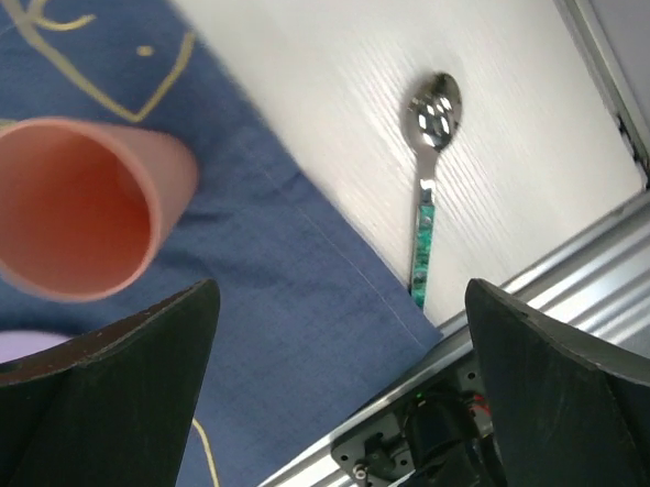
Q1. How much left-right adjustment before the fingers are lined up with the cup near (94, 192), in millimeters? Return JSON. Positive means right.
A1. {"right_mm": -167}

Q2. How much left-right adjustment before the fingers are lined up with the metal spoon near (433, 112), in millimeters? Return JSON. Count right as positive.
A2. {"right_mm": 61}

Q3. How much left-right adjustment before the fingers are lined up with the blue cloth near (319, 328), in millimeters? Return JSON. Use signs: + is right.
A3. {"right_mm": -23}

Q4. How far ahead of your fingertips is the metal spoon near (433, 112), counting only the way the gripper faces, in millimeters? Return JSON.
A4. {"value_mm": 173}

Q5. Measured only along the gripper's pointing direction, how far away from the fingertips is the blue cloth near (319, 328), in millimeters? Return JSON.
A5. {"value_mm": 87}

